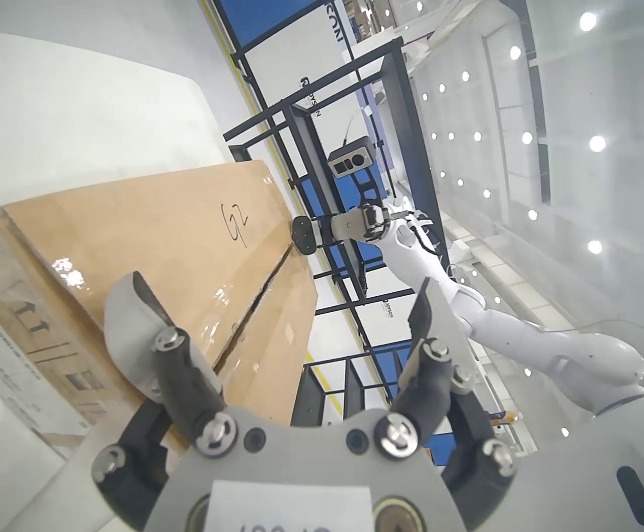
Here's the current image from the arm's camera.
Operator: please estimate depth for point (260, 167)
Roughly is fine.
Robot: 34 cm
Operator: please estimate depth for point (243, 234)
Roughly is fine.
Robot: 24 cm
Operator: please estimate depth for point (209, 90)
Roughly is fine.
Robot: 183 cm
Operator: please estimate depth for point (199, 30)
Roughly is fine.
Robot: 191 cm
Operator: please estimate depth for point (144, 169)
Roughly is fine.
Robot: 35 cm
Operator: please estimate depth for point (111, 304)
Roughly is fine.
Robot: 8 cm
